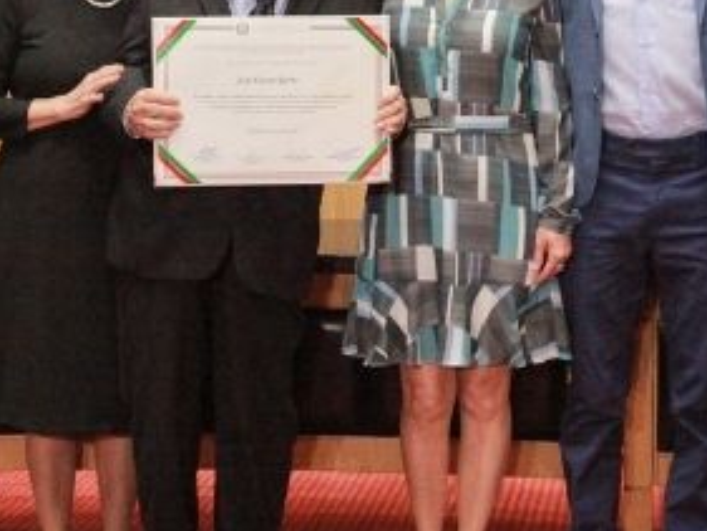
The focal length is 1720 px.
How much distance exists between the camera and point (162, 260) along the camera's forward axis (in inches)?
99.4

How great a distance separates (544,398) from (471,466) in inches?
9.5

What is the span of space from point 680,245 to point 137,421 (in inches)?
33.8

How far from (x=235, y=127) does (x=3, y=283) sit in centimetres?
50

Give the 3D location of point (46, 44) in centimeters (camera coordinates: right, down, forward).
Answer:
(-48, -35, 266)

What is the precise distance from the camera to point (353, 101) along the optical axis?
2498mm

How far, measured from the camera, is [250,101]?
2.48m

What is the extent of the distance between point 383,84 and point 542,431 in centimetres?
73

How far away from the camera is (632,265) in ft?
8.62

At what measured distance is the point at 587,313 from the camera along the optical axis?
2.65 metres

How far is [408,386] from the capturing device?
8.82 feet

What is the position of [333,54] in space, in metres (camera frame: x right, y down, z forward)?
(-0.03, -0.31, 2.49)

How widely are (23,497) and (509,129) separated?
4.87 feet

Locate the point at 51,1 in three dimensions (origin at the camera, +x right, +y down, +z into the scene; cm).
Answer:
(-47, -41, 267)

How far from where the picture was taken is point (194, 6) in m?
2.53

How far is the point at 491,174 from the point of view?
8.41 feet

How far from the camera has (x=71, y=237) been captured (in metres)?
2.68

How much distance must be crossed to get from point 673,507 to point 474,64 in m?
0.76
